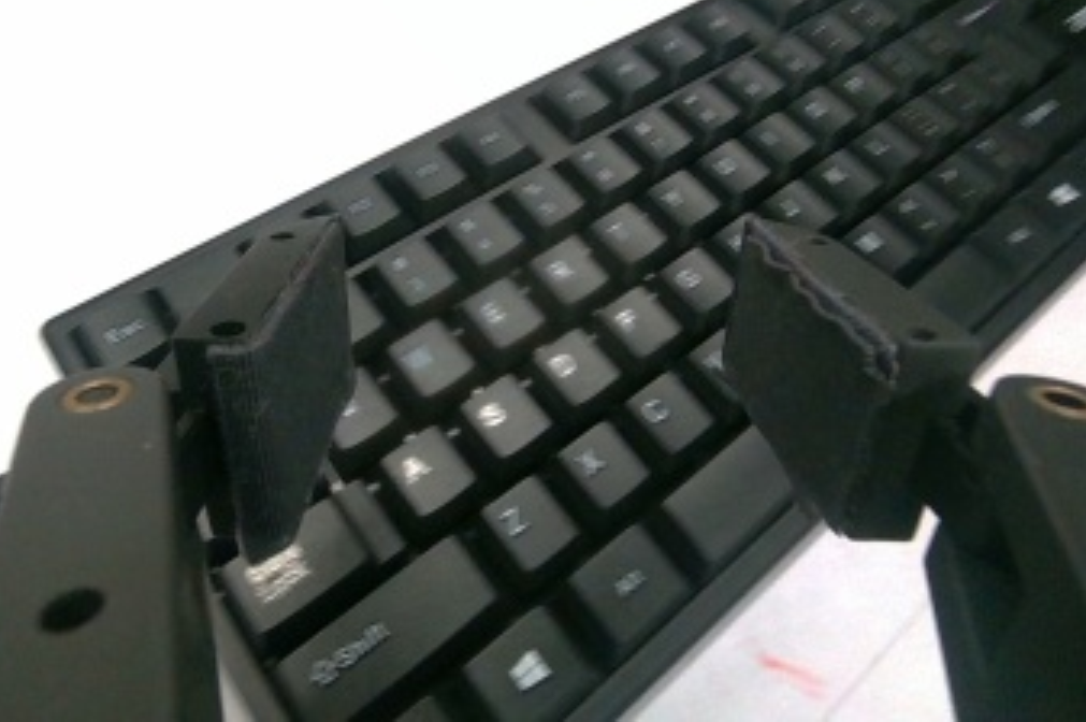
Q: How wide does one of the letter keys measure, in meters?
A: 0.012 metres
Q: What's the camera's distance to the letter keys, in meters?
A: 0.139 metres
